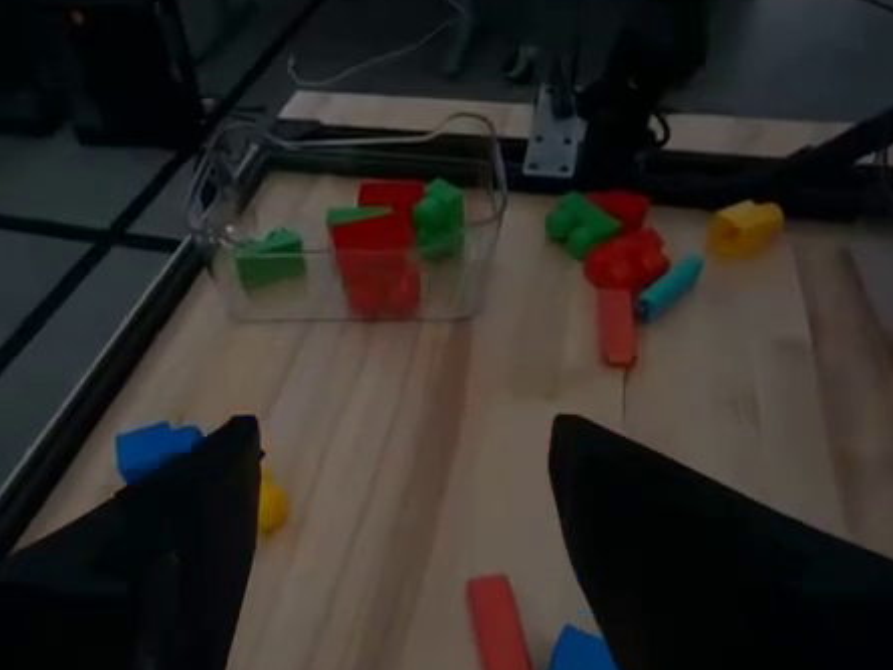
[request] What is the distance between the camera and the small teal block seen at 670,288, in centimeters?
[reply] 52.9
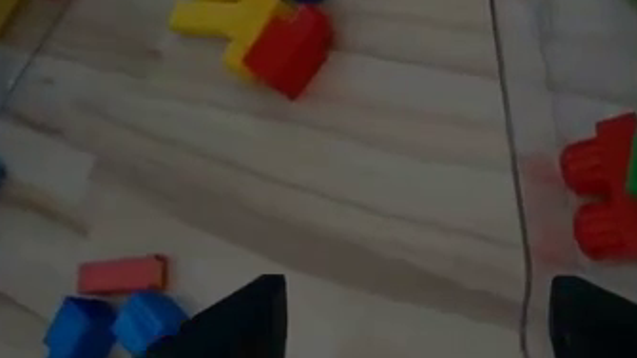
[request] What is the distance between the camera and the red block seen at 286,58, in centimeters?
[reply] 39.3
